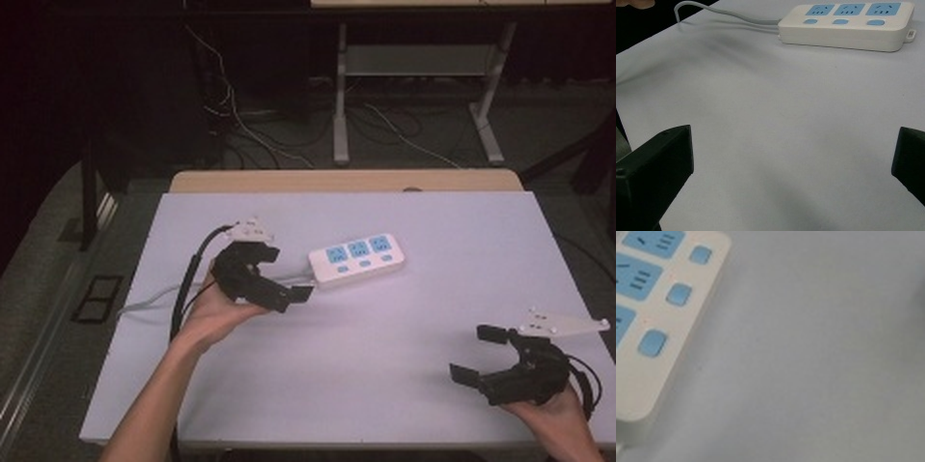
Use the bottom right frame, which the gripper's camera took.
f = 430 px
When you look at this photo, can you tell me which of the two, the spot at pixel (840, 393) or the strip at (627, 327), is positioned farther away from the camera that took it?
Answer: spot at pixel (840, 393)
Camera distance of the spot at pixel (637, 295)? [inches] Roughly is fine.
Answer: 10
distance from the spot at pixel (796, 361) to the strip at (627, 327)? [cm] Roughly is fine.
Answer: 11
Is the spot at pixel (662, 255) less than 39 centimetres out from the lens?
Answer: yep
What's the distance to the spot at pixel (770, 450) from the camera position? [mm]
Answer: 242
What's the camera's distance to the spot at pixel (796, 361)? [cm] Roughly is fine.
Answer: 29
